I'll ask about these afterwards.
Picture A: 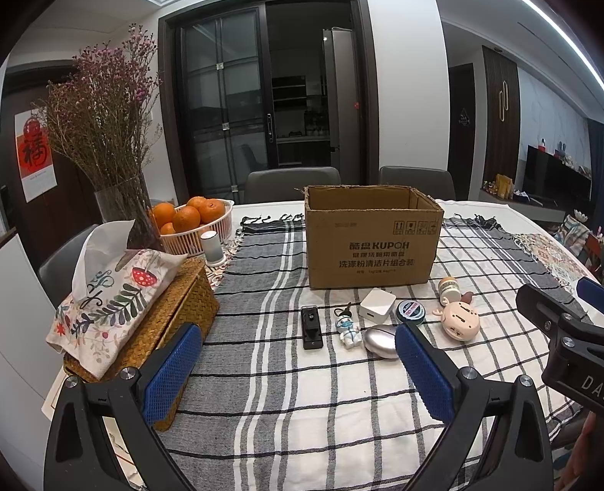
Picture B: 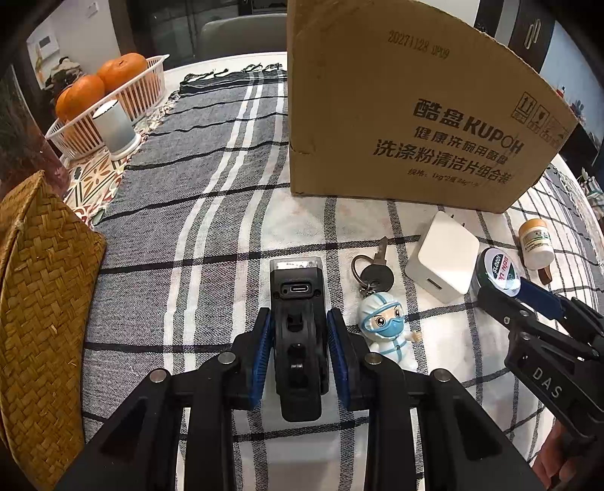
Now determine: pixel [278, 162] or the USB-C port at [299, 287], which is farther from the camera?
pixel [278, 162]
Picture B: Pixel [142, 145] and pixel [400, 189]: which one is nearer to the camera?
pixel [400, 189]
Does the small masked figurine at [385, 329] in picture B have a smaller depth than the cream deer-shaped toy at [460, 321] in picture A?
yes
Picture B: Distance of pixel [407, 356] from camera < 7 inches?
yes
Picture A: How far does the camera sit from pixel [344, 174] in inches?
approximately 71.9 inches
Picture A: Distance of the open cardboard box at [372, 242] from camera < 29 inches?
yes
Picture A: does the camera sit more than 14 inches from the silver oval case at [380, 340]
no
